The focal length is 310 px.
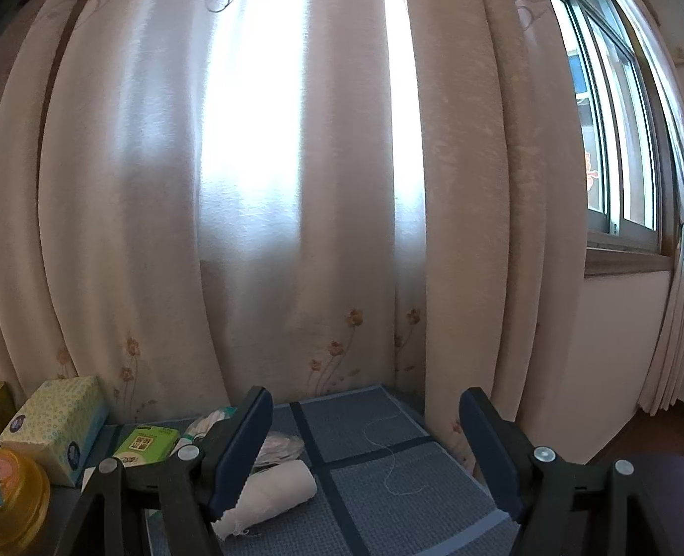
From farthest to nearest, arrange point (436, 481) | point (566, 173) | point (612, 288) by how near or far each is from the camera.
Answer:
point (612, 288) → point (566, 173) → point (436, 481)

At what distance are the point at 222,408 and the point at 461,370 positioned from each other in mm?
234

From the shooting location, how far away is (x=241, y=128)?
9.56 inches

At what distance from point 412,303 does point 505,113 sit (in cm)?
21.8

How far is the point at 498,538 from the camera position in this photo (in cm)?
11.9

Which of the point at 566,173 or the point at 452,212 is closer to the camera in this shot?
the point at 452,212

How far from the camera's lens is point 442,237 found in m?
0.217

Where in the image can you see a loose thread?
[391,460]

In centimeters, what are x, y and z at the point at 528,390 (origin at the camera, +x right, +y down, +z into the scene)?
(22.3, 13.1, 29.7)

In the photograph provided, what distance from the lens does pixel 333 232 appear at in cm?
27.8

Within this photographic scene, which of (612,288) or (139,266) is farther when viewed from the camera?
(612,288)

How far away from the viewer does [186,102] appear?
0.706 ft

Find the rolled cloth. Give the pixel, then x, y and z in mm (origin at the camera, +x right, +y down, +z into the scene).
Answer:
[272,495], at (-47, 135, 154)

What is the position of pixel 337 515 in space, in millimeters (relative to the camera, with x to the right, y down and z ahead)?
(-6, 158, 160)

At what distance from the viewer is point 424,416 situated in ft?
0.890

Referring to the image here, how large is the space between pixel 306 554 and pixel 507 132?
12.48 inches

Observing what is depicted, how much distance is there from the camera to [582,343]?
1.369ft

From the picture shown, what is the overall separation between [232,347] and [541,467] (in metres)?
0.276

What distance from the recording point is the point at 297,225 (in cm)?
27.4
